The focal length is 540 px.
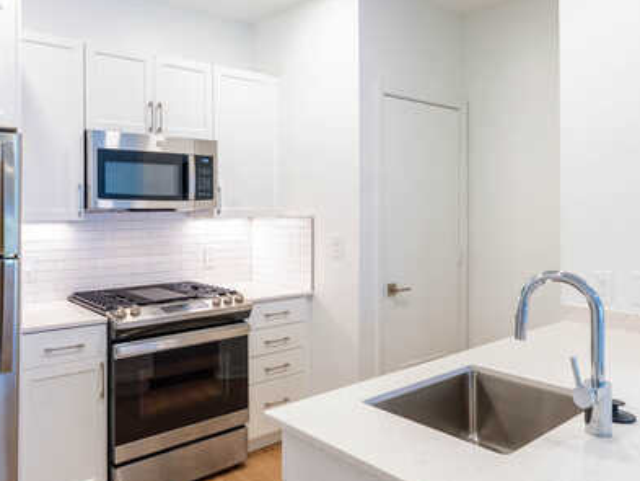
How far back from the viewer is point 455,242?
3682mm

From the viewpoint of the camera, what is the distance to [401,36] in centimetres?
333

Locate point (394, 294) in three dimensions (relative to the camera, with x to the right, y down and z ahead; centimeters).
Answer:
(45, 33, 326)

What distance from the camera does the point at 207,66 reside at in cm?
313

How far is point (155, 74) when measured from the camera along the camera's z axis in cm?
292

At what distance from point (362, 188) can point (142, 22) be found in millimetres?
1676

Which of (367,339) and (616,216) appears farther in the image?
(367,339)

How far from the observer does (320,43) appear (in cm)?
328

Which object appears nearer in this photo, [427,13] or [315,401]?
[315,401]

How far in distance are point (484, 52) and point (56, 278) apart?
2988 mm

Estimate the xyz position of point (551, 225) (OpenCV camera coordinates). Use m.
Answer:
(1.36, -0.08, 3.30)

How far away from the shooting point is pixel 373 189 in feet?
10.4

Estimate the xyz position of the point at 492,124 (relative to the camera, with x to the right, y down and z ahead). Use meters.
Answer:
(1.10, -0.74, 3.60)

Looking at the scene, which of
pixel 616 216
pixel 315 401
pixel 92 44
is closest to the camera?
pixel 315 401

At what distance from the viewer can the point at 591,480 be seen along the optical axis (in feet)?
3.23

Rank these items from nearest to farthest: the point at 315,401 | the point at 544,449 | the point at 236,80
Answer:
the point at 544,449
the point at 315,401
the point at 236,80

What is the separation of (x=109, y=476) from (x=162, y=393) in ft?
1.47

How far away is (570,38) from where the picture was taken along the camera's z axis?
93.0 inches

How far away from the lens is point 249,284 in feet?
11.9

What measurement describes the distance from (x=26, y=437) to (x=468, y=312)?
9.10 feet

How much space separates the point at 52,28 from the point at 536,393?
9.61 feet

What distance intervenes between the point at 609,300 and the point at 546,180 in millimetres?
1258
